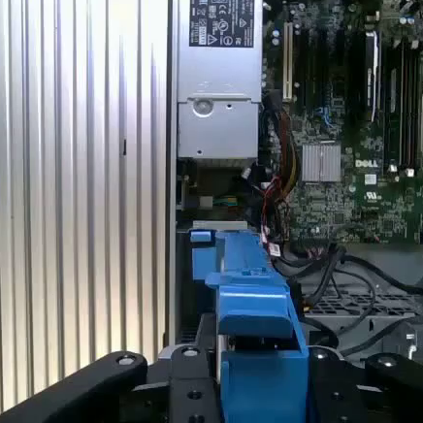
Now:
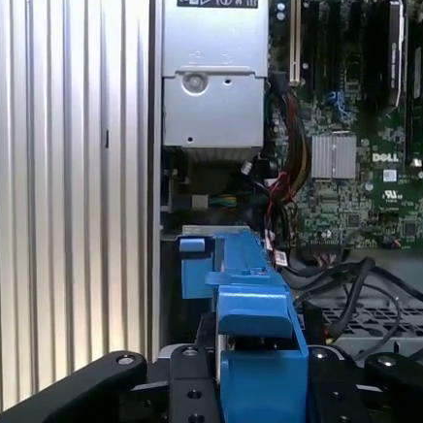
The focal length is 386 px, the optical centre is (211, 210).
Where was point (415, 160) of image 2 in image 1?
[391, 166]
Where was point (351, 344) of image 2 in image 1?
[332, 321]
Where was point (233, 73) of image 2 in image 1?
[233, 99]
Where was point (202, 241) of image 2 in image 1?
[208, 233]
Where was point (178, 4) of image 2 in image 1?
[190, 44]
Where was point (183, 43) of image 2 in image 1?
[194, 75]
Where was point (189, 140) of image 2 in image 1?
[199, 152]
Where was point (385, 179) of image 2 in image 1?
[366, 183]
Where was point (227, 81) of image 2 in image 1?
[229, 105]
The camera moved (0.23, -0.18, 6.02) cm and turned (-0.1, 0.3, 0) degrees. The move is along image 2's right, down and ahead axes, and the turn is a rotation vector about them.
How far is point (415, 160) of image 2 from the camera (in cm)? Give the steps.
In image 1: (391, 166)
Lens distortion: small
Without the rotation = (391, 166) rotated by (0.1, -0.3, 0) degrees = (389, 165)
Disparity in x = 389 - 415 = -26 px
Pixels from centre = 389 - 211 = 178 px
Depth = (focal length * move right - pixels from centre * move ahead) / disparity = (386 * 0.23 - 178 * 6.02) / (-26) = (88.78 - 1071.56) / (-26) = -982.78 / (-26) = 37.8 cm
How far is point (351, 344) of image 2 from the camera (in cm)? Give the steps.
In image 1: (332, 321)
Lens distortion: small
Without the rotation = (332, 321) rotated by (0.1, -0.3, 0) degrees = (330, 320)
Disparity in y = 320 - 344 = -24 px
Pixels from centre = 320 - 210 = 110 px
Depth = (focal length * move down - pixels from centre * move ahead) / disparity = (386 * (-0.18) - 110 * 6.02) / (-24) = (-69.48 - 662.2) / (-24) = -731.68 / (-24) = 30.5 cm
